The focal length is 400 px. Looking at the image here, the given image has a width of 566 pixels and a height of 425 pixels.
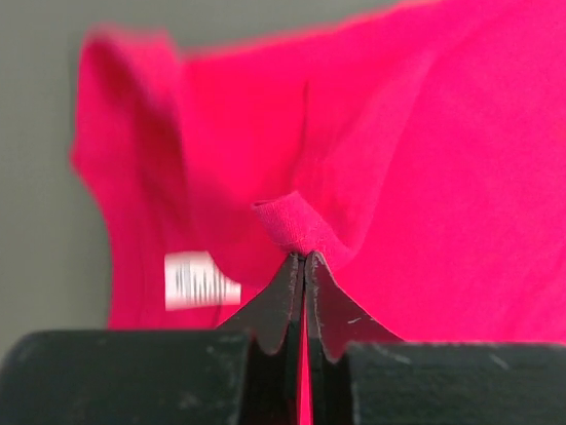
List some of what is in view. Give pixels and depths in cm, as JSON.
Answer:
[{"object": "white label", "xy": [199, 279], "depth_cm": 23.1}, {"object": "pink shirt", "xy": [430, 149], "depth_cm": 28.3}]

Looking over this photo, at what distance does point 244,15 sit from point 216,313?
0.20 metres

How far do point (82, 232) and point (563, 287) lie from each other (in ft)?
1.09

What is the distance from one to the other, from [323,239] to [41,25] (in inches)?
8.98

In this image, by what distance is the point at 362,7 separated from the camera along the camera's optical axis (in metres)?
0.30

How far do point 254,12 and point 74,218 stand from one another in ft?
0.59

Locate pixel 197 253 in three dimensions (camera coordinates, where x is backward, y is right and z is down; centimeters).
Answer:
(-23.3, -4.9, 2.3)

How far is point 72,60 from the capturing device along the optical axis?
24.9cm

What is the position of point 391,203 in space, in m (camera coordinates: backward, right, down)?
(-0.267, 0.073, -0.006)

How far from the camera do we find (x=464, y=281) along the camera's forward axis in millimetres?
273

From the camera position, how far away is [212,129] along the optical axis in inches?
9.58

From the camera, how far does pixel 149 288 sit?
0.748 feet

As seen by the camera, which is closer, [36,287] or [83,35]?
[36,287]

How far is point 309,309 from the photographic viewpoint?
93 millimetres

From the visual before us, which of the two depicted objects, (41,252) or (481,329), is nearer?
(41,252)

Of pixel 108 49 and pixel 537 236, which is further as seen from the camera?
pixel 537 236

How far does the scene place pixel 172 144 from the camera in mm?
238

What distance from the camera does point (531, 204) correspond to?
11.62 inches
